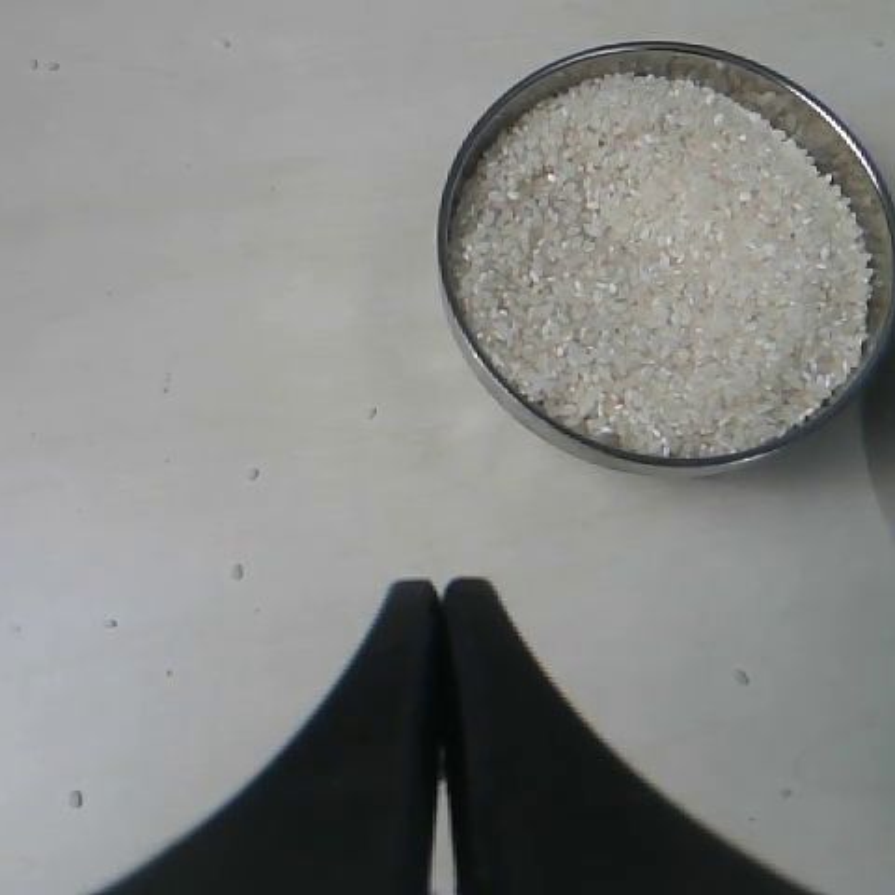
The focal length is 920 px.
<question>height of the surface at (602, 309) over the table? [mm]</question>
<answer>It's 54 mm up.</answer>
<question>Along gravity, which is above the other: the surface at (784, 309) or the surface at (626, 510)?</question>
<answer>The surface at (784, 309) is higher.</answer>
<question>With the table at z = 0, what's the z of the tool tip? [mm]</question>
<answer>The drop is 189 mm.</answer>
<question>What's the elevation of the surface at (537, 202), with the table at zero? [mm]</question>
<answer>Its height is 51 mm.</answer>
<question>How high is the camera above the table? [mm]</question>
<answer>It's 312 mm up.</answer>
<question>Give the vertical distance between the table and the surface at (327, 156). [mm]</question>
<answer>Its height is 0 mm.</answer>
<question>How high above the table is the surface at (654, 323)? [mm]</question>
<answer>Its height is 54 mm.</answer>
